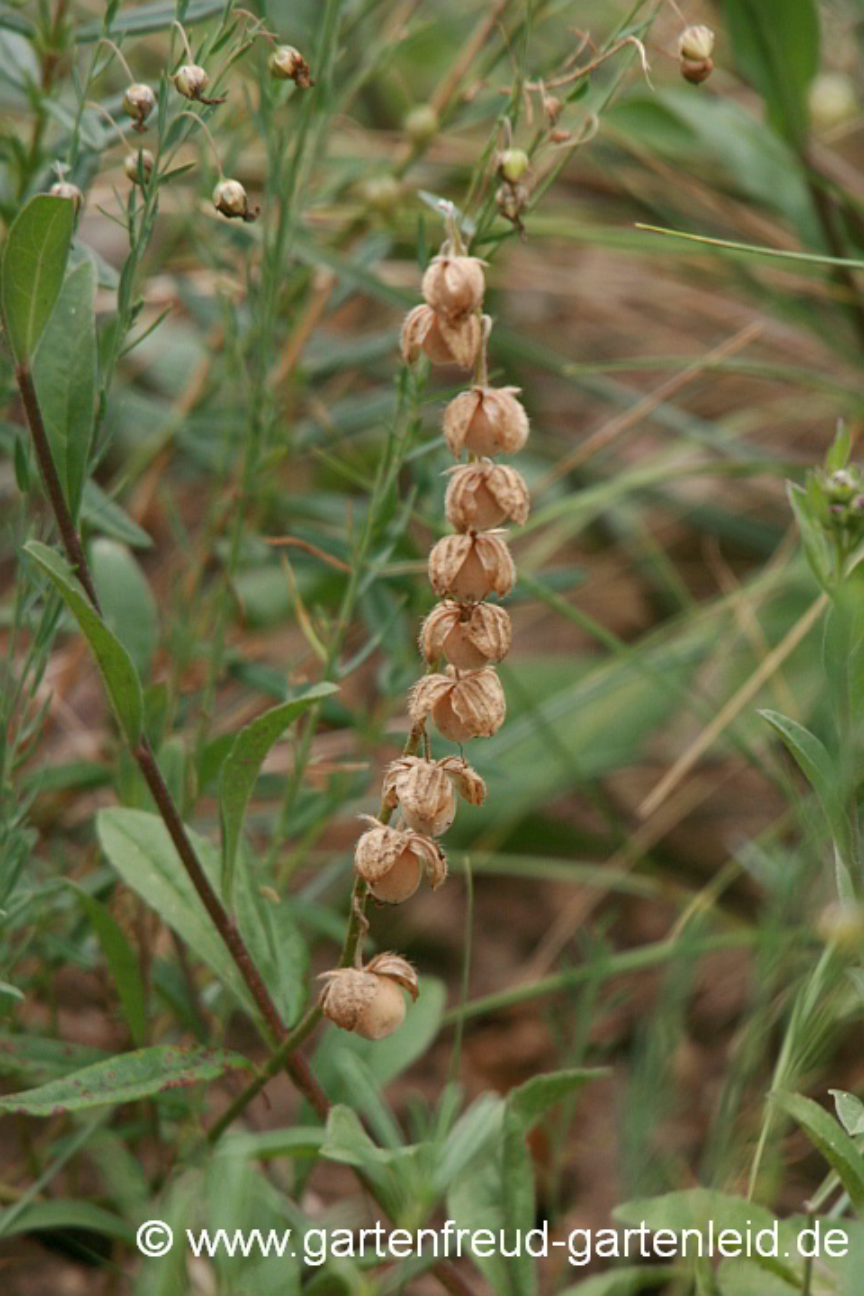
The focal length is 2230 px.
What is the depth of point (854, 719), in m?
0.251
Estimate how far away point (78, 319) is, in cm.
26.4
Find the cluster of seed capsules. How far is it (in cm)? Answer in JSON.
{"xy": [443, 639], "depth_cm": 23.9}
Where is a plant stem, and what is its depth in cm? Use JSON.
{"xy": [155, 776], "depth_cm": 26.2}
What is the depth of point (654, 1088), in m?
0.289
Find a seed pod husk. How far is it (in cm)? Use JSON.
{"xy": [369, 996], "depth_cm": 24.5}
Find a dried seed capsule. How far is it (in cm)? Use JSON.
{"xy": [431, 791], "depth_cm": 24.0}
